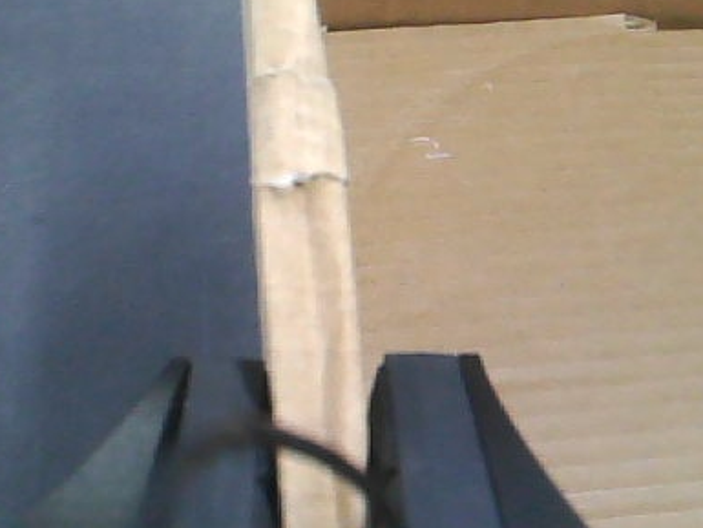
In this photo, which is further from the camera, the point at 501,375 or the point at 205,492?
the point at 501,375

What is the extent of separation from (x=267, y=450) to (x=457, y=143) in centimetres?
26.0

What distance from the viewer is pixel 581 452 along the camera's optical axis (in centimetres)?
29.6

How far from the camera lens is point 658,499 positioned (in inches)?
11.54

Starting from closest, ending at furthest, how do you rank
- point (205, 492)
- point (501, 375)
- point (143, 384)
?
point (205, 492) → point (501, 375) → point (143, 384)

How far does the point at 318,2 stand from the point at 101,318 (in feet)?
0.999

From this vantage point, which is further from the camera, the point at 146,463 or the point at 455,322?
the point at 455,322

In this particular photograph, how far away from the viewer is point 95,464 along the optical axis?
0.087 m

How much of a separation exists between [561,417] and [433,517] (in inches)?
8.95

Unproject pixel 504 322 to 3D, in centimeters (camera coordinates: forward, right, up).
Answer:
(31.2, 5.1, -1.9)

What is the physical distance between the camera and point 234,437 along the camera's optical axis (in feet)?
0.300

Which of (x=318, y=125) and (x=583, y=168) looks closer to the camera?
(x=318, y=125)

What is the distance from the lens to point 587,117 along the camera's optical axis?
0.350 m

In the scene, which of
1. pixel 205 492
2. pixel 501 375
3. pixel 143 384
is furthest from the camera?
pixel 143 384

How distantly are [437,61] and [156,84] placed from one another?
397 millimetres

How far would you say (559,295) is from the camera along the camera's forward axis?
1.043ft

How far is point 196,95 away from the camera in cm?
69.5

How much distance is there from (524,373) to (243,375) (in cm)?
21.2

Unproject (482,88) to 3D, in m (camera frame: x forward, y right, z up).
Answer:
(0.349, 0.051, 0.068)

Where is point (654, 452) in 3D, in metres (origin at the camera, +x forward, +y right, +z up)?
(0.299, 0.094, -0.058)

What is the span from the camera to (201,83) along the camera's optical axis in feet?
2.308

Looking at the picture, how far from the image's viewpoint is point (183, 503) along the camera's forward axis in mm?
82
